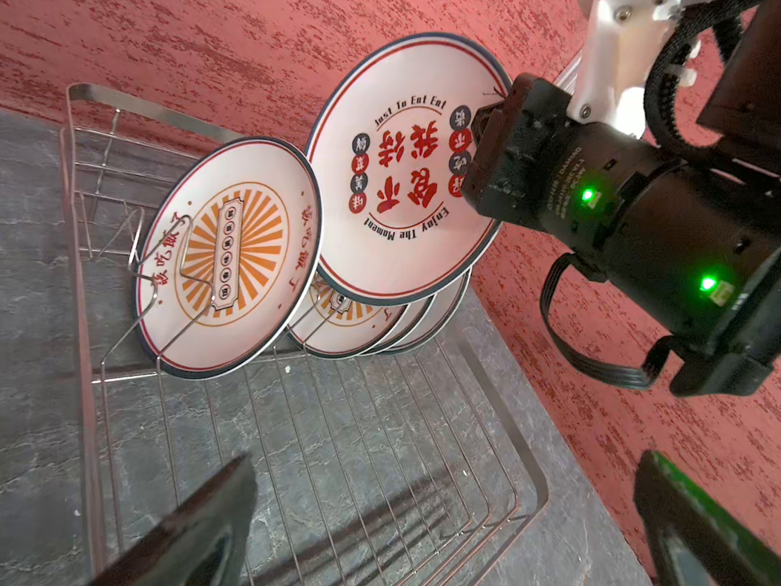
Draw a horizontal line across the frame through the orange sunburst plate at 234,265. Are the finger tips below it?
yes
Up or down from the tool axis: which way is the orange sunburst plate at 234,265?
down
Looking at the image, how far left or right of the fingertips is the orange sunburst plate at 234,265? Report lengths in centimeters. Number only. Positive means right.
-16.0
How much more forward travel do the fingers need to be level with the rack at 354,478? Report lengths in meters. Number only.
0.169
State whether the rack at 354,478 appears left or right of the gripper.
left
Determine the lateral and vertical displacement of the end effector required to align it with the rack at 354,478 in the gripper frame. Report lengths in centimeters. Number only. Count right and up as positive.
-8.1, -24.2
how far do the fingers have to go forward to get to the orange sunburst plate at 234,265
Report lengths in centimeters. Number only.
20.3
